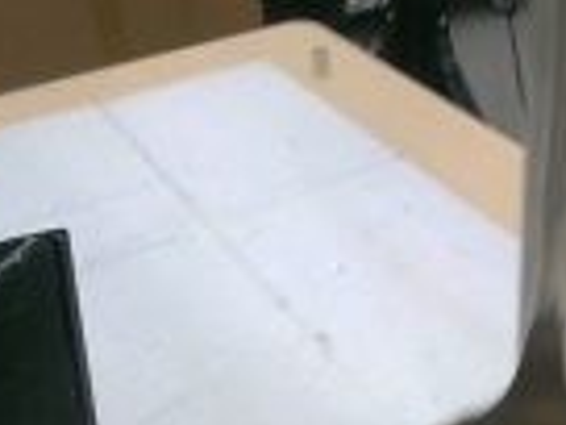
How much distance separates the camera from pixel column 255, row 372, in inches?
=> 16.3 inches
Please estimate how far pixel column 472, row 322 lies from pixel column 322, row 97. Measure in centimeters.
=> 30.2 centimeters
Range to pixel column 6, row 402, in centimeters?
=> 8.2 centimeters
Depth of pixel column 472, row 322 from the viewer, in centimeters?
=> 42.6 centimeters
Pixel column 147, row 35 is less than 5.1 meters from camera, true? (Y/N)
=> Y
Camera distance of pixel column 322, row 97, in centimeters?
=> 68.7 centimeters
